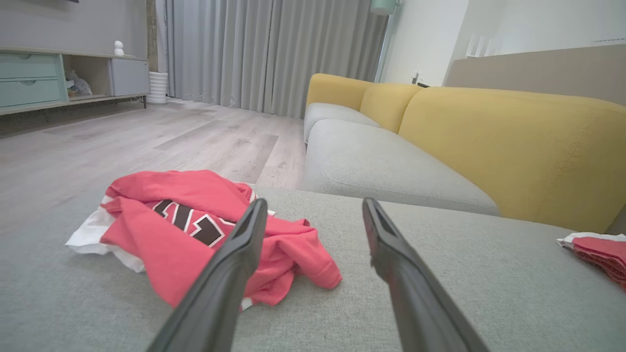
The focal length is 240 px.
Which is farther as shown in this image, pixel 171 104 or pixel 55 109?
pixel 171 104

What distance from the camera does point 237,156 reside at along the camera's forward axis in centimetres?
162.0

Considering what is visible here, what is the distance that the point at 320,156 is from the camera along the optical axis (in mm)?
841

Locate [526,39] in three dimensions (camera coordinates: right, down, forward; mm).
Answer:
(1280, -886, 1365)

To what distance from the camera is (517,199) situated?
70.7cm

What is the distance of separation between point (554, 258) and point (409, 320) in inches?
18.23

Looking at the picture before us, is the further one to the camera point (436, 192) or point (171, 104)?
point (171, 104)

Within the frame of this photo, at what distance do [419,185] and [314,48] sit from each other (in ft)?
10.42

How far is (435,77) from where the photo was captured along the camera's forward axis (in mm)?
1843

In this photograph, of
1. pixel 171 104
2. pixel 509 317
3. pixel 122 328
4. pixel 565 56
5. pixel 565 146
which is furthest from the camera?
pixel 171 104

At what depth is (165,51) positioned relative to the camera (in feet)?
10.20

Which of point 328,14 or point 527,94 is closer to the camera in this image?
point 527,94

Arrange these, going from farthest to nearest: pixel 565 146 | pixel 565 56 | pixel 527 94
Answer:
pixel 565 56, pixel 527 94, pixel 565 146

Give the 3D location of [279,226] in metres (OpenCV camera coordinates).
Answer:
(-0.037, 0.044, 0.267)

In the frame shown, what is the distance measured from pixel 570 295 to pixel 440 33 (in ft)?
7.08

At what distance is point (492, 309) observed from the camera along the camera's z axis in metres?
0.24

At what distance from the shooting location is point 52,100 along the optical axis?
1.47 metres

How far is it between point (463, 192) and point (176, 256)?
752 mm

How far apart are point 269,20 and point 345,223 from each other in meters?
3.56

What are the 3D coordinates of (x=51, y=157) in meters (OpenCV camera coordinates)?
(-1.351, -0.154, 1.165)

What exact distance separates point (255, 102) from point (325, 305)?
359.6 centimetres

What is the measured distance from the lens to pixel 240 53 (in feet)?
10.49

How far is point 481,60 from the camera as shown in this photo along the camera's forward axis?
1386mm
